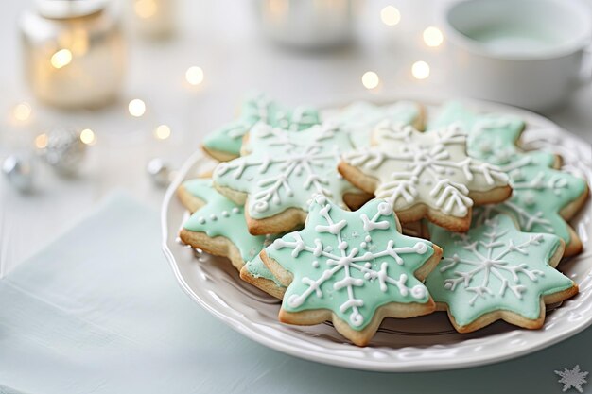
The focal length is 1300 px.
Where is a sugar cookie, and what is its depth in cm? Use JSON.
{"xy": [351, 269], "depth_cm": 62.3}
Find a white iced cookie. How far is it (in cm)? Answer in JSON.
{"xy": [426, 175], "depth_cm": 66.7}
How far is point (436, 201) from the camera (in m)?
0.655
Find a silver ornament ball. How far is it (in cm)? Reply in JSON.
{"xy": [63, 149], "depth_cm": 79.0}
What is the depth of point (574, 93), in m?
0.846
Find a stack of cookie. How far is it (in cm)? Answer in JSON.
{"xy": [388, 214], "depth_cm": 63.8}
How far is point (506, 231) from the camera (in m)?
0.664
